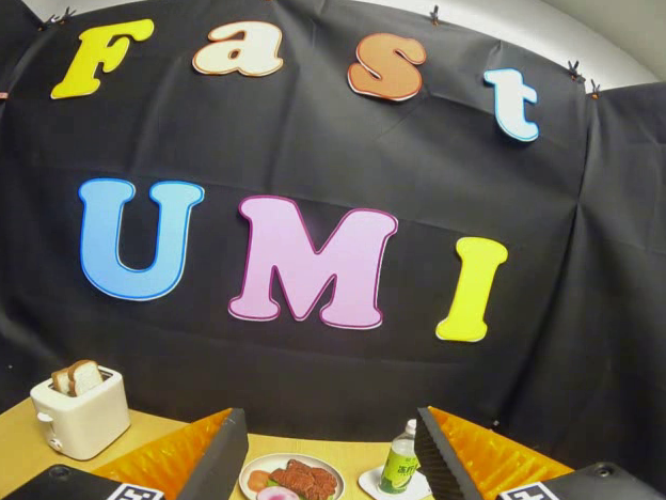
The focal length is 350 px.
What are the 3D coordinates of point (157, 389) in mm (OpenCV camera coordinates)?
(-443, 389, 729)

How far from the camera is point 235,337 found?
74.4 centimetres

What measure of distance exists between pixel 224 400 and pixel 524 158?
104.3 centimetres

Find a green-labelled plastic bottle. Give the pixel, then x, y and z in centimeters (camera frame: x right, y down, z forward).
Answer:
(400, 459), at (11.6, 40.8, 48.8)

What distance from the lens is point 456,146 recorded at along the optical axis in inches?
30.85

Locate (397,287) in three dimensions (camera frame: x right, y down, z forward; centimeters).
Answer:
(14.6, 9.7, 77.7)

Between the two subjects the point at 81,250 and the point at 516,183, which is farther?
the point at 516,183

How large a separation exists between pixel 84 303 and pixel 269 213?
0.539 metres

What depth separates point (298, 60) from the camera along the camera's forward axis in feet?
2.414

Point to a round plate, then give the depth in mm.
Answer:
(291, 484), 506 mm

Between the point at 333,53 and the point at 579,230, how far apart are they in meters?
0.854

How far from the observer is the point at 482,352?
2.657 ft

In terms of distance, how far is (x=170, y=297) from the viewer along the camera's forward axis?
0.727 metres

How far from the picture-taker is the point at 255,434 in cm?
75.4

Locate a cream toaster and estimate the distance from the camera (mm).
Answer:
(80, 410), 461 mm

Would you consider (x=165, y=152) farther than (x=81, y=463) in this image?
Yes

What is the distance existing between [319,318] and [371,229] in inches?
10.01

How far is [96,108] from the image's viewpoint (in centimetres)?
69.0

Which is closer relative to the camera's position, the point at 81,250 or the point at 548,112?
the point at 81,250

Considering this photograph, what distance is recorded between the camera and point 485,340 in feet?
2.655
